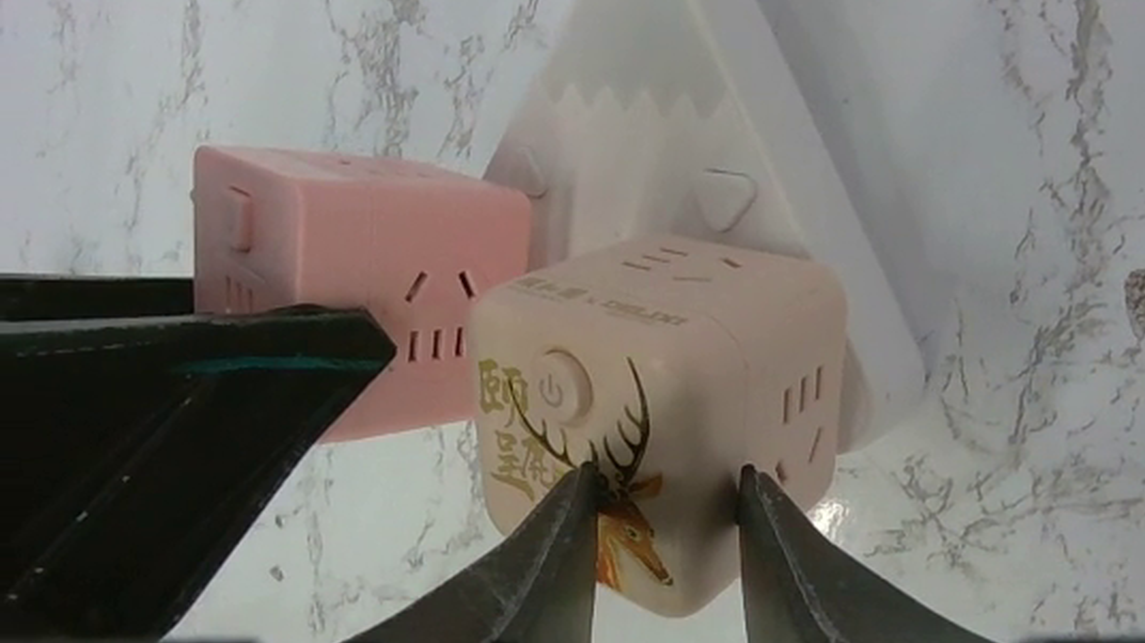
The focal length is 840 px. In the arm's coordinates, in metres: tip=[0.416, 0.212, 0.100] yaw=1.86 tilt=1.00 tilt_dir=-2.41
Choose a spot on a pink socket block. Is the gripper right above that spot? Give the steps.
Pink socket block: pixel (400, 240)
Spot straight below the gripper: (669, 492)
Error right in the picture ≈ -0.067 m
Error up in the picture ≈ 0.051 m
Picture right, in the arm's axes = (cos(yaw), sin(yaw)) = (cos(1.86), sin(1.86)) = (-0.285, 0.958)
Picture up, in the arm's axes = (-sin(yaw), cos(yaw)) = (-0.958, -0.285)
Move = error right × picture right + error up × picture up = -0.067 × (-0.285, 0.958) + 0.051 × (-0.958, -0.285) = (-0.030, -0.079) m
New position = tip + move = (0.416, 0.212) + (-0.030, -0.079) = (0.386, 0.133) m
Distance to move = √((-0.030)² + (-0.079)²) = 0.085 m
Lined up (within 0.02 m)? 0.085 ≥ 0.02, so no
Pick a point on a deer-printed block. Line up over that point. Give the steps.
Deer-printed block: pixel (667, 362)
Spot straight below the gripper: (669, 492)
Error right in the picture ≈ 0.010 m
Error up in the picture ≈ 0.023 m
Picture right, in the arm's axes = (cos(yaw), sin(yaw)) = (cos(1.86), sin(1.86)) = (-0.285, 0.958)
Picture up, in the arm's axes = (-sin(yaw), cos(yaw)) = (-0.958, -0.285)
Move = error right × picture right + error up × picture up = 0.010 × (-0.285, 0.958) + 0.023 × (-0.958, -0.285) = (-0.025, 0.003) m
New position = tip + move = (0.416, 0.212) + (-0.025, 0.003) = (0.391, 0.215) m
Distance to move = √((-0.025)² + 0.003²) = 0.025 m
Lined up before the move (within 0.02 m)? 0.025 ≥ 0.02, so no
